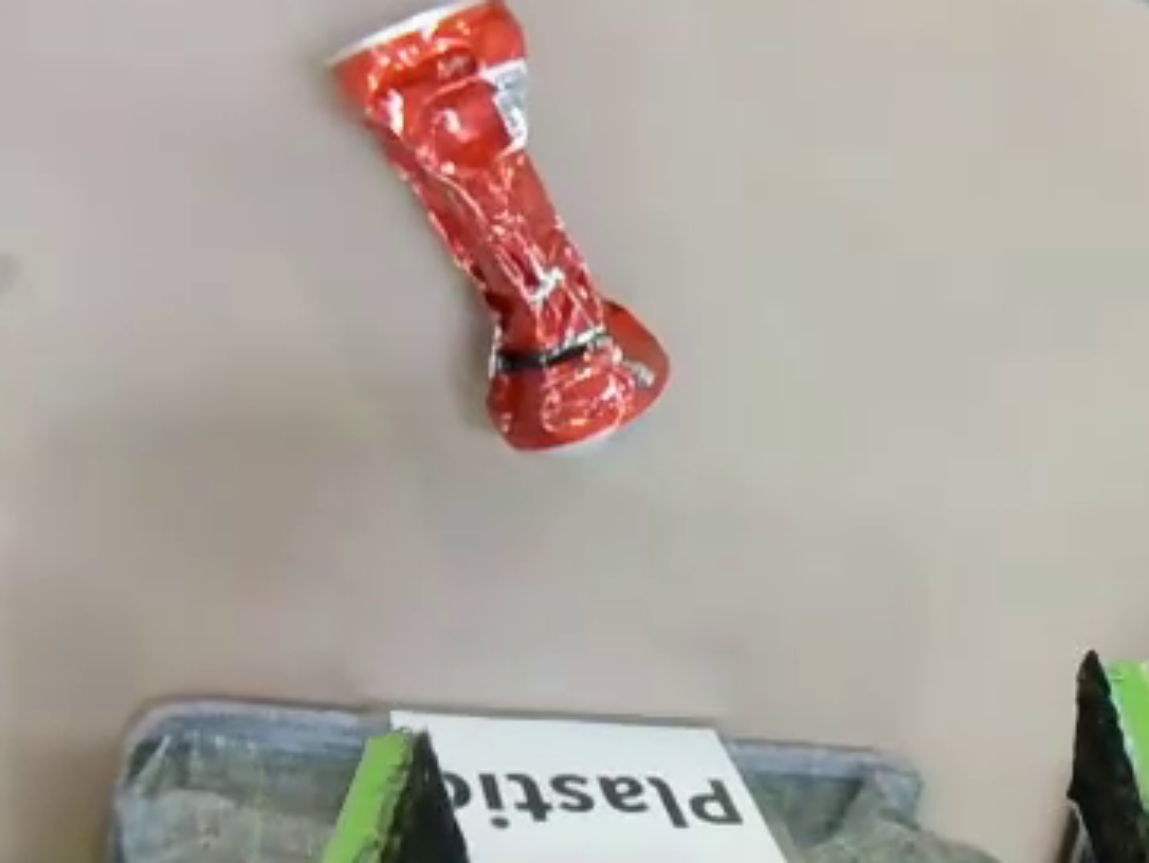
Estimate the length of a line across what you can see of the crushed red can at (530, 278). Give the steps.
Physical span ~ 11.6 cm
Opposite edges: (412, 21), (602, 432)
Span in pixels = sqrt((602 - 412)**2 + (432 - 21)**2) = 453 px
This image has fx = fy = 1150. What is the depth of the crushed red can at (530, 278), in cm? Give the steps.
Distance from the camera = focal length * physical span / span in pixels = 1150 * 11.6 / 453 = 29.4 cm
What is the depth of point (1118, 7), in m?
0.419
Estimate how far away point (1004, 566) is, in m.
0.423
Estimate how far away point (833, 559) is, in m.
0.391
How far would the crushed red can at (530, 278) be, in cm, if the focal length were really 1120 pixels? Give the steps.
Distance from the camera = focal length * physical span / span in pixels = 1120 * 11.6 / 453 = 28.7 cm
